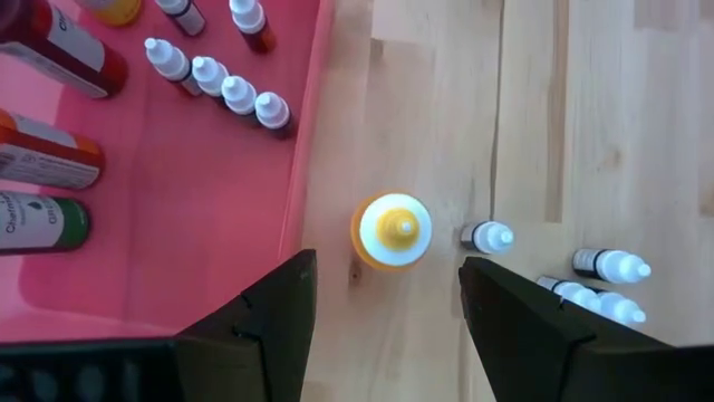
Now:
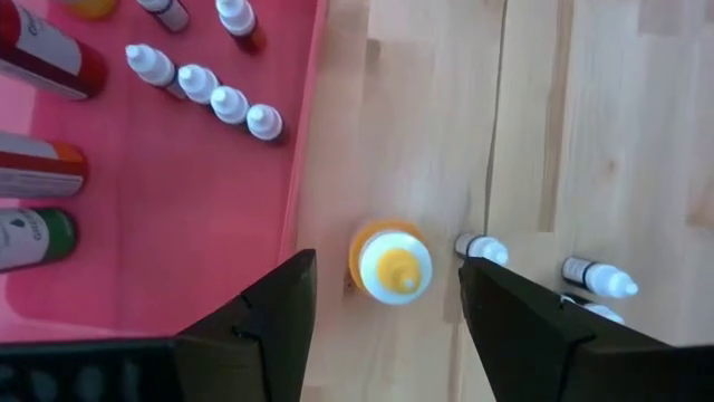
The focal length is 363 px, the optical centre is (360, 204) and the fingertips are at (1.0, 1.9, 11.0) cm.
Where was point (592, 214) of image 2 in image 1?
[601, 204]
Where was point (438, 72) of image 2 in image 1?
[439, 68]
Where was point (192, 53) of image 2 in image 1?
[206, 51]
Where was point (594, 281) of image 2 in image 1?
[604, 267]
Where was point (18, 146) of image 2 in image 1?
[41, 131]
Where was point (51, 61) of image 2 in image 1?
[77, 57]
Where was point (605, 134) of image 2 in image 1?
[608, 126]
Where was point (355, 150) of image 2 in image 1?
[359, 142]
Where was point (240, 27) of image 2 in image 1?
[250, 25]
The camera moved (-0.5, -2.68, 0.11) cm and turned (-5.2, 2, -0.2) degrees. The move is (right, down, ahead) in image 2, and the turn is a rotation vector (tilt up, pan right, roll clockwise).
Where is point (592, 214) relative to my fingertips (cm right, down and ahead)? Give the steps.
Same point in image 1: (601, 204)
Lens distortion: small
With the camera's turn undone = (601, 204) rotated by (5.2, -2, 0.2) degrees = (584, 172)
Parallax in y = 172 − 214 = -42 px
Pixels from centre = 172 − 204 = -32 px
Depth = (focal length × move down − pixels from centre × move ahead) ÷ parallax = (363 × (-2.68) − (-32) × 0.11) ÷ (-42) = (-972.84 − (-3.52)) ÷ (-42) = -969.32 ÷ (-42) = 23.1 cm
Right of the camera ≈ 15.0 cm
Down from the camera ≈ 0.7 cm
From the fingertips = (right, down, depth) − fingertips = (15.0, 0.7, 23.1) − (1.0, 1.9, 11.0) = (14.0, -1.2, 12.1) cm
Would closing now pinch that exact spot? no
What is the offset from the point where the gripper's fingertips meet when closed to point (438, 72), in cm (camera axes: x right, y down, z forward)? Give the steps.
Same point in image 1: (439, 68)
Lens distortion: small
With the camera's turn undone = (439, 68) rotated by (5.2, -2, 0.2) degrees = (429, 30)
Parallax in y = 30 − 72 = -42 px
Pixels from centre = 30 − 204 = -174 px
Depth = (focal length × move down − pixels from centre × move ahead) ÷ parallax = (363 × (-2.68) − (-174) × 0.11) ÷ (-42) = (-972.84 − (-19.14)) ÷ (-42) = -953.7 ÷ (-42) = 22.7 cm
Right of the camera = (x − centre x) × depth ÷ focal length = (438 − 360) × 22.7 ÷ 363 = 4.9 cm
Down from the camera = (y − centre y) × depth ÷ focal length = (72 − 204) × 22.7 ÷ 363 = -8.3 cm
From the fingertips = (right, down, depth) − fingertips = (4.9, -8.3, 22.7) − (1.0, 1.9, 11.0) = (3.9, -10.2, 11.7) cm
Would closing now pinch that exact spot? no
